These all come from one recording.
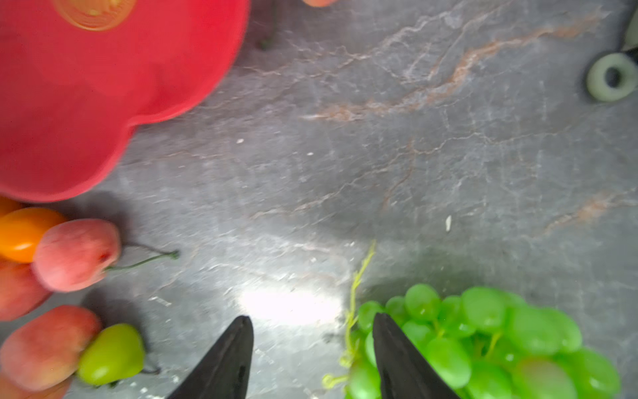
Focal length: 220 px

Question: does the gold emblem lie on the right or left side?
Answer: left

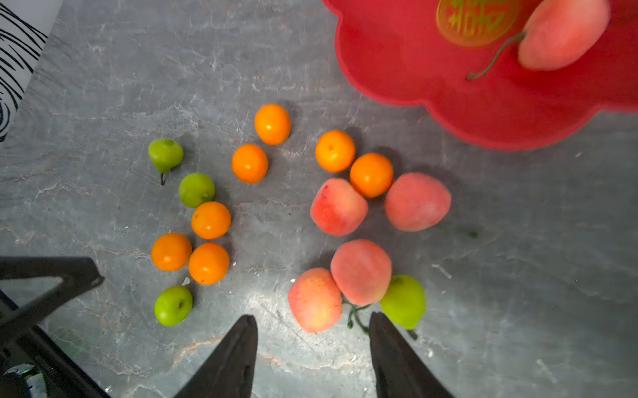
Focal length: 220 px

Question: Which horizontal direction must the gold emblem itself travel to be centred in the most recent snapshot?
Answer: left

